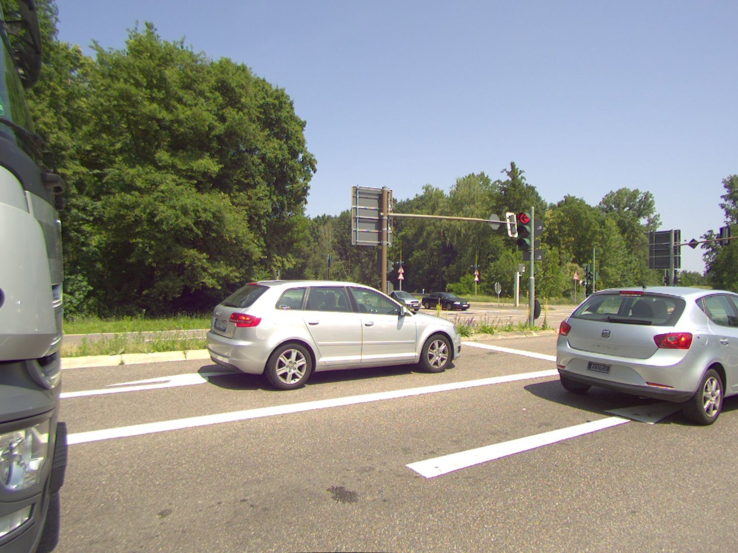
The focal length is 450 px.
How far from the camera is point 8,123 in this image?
1.65 meters

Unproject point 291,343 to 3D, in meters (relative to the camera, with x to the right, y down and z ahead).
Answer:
(-1.02, 0.85, 5.90)

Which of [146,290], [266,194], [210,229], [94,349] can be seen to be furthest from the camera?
[266,194]

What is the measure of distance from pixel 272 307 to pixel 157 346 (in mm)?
3187

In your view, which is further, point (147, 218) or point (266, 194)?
point (266, 194)

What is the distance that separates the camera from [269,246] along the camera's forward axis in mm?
32661

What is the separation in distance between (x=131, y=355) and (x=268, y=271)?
27.9 metres

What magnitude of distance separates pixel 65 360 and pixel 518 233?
11871mm

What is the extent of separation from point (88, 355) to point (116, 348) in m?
0.47

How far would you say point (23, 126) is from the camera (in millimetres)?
1676

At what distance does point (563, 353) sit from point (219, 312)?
4.49 m

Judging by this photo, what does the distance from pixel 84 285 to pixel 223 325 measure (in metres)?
19.3

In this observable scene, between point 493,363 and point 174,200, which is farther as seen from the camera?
point 174,200

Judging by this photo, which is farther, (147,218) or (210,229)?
(210,229)

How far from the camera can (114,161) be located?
19225 mm

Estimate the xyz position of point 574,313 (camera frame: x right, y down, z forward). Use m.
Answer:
(2.62, 0.45, 5.98)

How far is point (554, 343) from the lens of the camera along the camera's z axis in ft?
19.2

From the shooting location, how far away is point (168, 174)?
20.3m

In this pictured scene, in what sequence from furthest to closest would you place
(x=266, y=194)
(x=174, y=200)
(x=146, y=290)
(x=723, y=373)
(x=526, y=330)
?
1. (x=266, y=194)
2. (x=146, y=290)
3. (x=174, y=200)
4. (x=526, y=330)
5. (x=723, y=373)

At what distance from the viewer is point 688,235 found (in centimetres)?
3836

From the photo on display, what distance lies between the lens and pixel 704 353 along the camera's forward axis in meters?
5.10

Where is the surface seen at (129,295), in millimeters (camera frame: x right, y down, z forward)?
(-13207, 989, 24363)

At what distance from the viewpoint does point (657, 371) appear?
4992 mm
